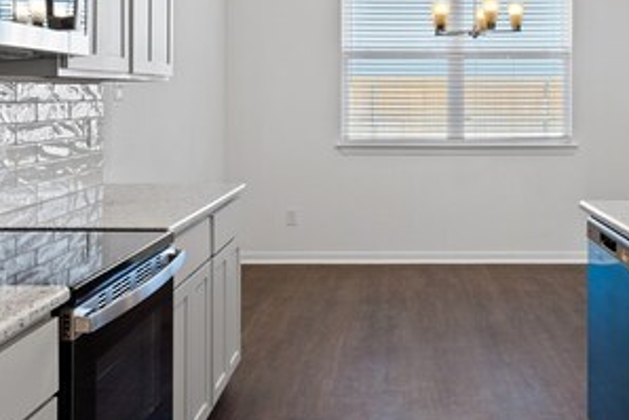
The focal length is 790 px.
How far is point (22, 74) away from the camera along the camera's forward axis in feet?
8.26

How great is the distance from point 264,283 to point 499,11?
2.71m

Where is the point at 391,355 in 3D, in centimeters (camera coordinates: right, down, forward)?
(40, 72, 404)

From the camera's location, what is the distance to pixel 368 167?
20.0ft

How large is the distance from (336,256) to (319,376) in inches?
96.3

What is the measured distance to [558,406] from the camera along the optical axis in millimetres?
3325

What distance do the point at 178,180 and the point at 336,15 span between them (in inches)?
76.1

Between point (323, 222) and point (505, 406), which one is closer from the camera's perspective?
point (505, 406)

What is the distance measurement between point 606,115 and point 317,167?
2.28 meters

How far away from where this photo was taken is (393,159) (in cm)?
607

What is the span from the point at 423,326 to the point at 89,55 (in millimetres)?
2631

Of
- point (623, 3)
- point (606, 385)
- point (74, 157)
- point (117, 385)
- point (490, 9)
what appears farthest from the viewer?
point (623, 3)

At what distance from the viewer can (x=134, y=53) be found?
3051 mm

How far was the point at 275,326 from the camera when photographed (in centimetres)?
462

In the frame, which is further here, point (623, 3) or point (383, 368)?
point (623, 3)

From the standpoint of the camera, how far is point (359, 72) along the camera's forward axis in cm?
604

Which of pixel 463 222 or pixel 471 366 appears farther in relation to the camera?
pixel 463 222

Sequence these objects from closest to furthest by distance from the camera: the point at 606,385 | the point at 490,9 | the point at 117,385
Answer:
the point at 117,385 < the point at 606,385 < the point at 490,9

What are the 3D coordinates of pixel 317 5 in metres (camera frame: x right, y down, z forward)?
(0.03, -1.58, 5.98)

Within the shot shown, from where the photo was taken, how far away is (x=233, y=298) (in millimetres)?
3479

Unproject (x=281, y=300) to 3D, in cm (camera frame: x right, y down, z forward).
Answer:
(-19, 56, 515)

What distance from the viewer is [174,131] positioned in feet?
15.7

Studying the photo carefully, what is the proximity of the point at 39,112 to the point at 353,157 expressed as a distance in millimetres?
3355
